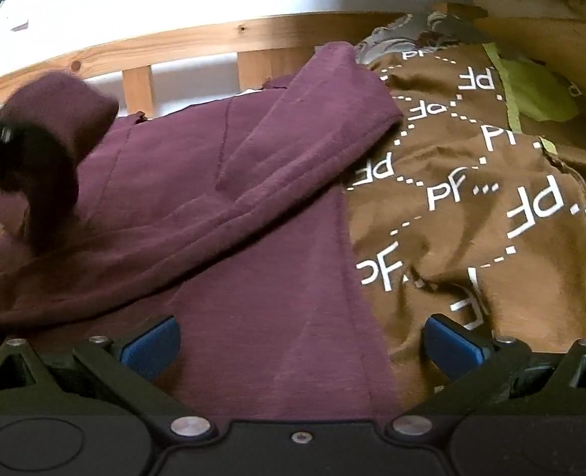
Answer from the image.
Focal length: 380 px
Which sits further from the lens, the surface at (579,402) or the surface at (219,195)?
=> The surface at (219,195).
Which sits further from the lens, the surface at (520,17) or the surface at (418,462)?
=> The surface at (520,17).
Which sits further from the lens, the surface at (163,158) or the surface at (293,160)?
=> The surface at (163,158).
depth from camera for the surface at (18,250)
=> Approx. 0.288 m.
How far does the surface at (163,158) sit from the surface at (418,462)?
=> Approx. 0.361 m.
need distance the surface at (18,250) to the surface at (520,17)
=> Approx. 0.636 m.
